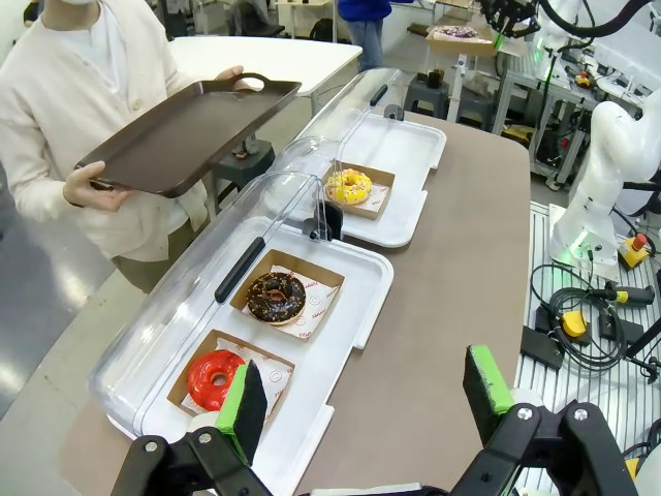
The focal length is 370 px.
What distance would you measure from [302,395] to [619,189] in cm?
84.3

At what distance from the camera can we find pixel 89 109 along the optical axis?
0.49 meters

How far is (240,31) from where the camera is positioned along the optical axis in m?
3.06

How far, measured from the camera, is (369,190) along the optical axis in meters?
0.76

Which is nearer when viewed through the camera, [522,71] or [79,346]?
[79,346]

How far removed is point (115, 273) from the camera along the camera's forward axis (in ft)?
5.63

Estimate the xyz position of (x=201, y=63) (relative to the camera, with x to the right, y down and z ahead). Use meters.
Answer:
(-0.551, -0.822, 1.422)

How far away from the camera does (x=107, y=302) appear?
5.243 feet

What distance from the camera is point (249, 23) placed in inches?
129.31

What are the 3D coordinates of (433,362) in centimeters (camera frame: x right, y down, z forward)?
(16.0, 16.7, 54.1)

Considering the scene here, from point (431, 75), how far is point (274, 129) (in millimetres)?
1208

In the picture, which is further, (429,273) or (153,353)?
(429,273)

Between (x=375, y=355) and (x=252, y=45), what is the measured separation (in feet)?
5.22

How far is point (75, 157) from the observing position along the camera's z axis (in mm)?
519

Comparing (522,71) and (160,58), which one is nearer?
(160,58)

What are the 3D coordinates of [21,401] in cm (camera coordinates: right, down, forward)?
(-142.3, 68.7, 120.6)

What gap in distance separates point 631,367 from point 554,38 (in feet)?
6.46

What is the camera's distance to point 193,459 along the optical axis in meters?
0.09

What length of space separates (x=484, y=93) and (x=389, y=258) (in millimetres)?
2371

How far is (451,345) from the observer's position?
55.9 centimetres

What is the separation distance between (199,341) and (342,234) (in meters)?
0.32

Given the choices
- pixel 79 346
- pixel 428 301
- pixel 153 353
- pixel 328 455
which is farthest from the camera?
pixel 79 346

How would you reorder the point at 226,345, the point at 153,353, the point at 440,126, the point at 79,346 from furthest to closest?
the point at 79,346 → the point at 440,126 → the point at 226,345 → the point at 153,353
